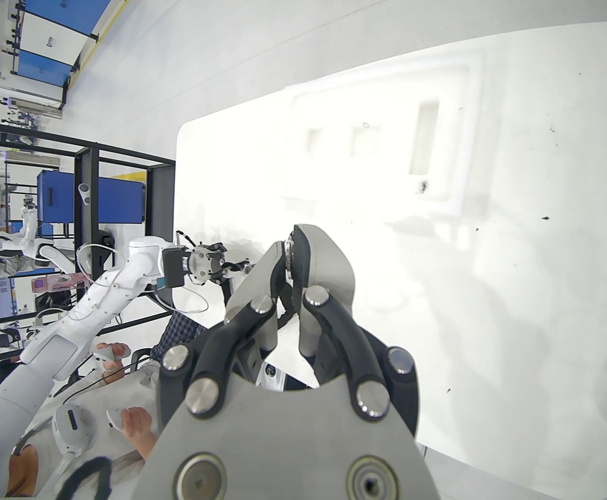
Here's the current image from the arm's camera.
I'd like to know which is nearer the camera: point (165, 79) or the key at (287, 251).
The key at (287, 251).
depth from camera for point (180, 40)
Roughly 177 cm.
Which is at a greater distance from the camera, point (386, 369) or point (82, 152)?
Point (82, 152).
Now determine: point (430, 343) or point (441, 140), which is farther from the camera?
Point (430, 343).
